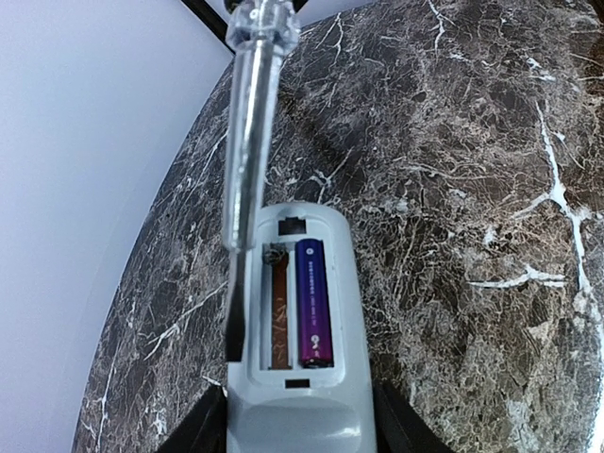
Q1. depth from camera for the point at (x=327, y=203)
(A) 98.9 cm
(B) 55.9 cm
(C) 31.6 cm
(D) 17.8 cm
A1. (C) 31.6 cm

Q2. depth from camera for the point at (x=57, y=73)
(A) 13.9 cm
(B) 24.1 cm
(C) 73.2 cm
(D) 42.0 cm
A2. (D) 42.0 cm

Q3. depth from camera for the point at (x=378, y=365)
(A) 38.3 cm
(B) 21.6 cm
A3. (B) 21.6 cm

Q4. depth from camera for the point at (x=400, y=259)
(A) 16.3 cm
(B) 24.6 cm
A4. (B) 24.6 cm

